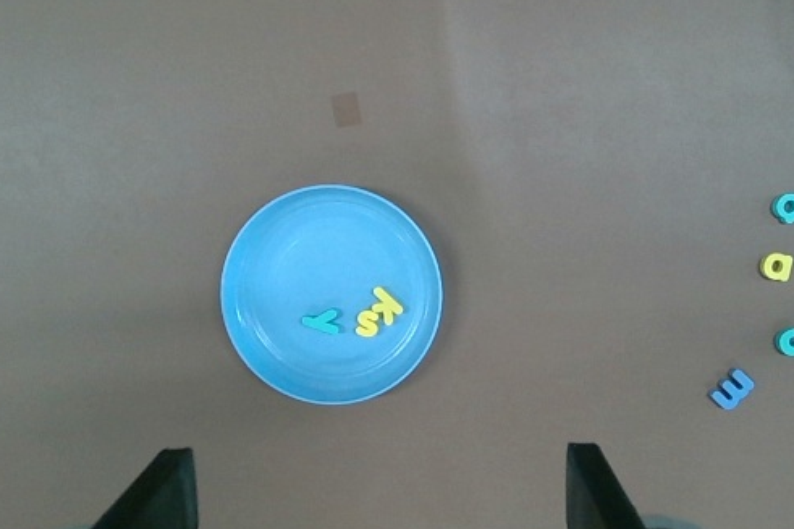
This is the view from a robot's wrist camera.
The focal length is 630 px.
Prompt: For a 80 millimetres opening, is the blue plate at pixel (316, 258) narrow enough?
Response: no

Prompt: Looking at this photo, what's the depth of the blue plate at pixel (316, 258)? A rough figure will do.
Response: approx. 57 centimetres

